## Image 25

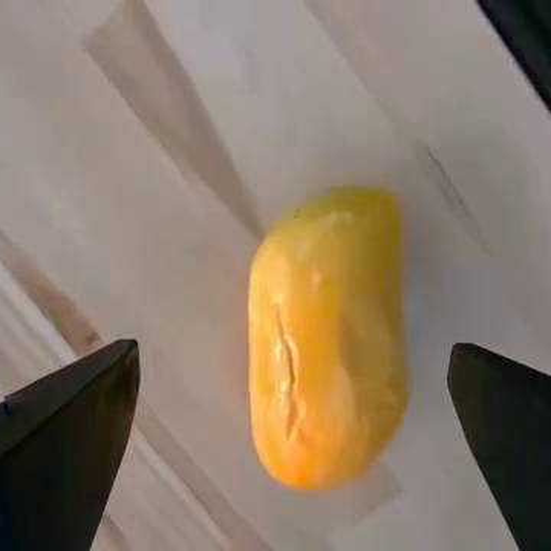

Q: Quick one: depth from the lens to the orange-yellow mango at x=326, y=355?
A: ~16.4 cm.
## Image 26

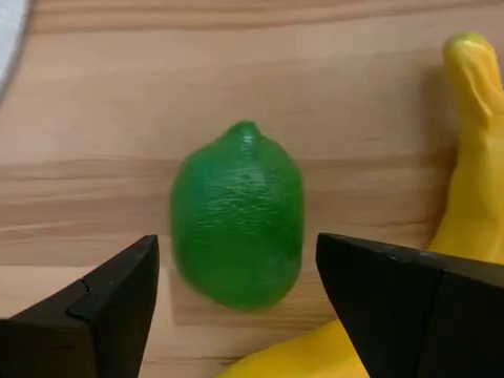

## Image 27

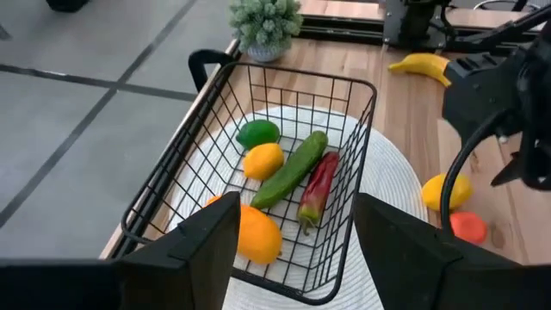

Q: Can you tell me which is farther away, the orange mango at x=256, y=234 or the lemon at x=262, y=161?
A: The lemon.
